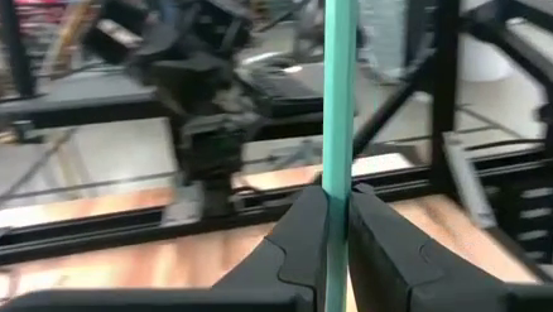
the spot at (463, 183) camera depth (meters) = 0.578
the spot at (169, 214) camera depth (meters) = 0.646
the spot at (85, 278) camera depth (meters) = 0.556
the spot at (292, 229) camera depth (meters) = 0.079
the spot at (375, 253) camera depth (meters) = 0.073
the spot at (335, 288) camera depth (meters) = 0.102
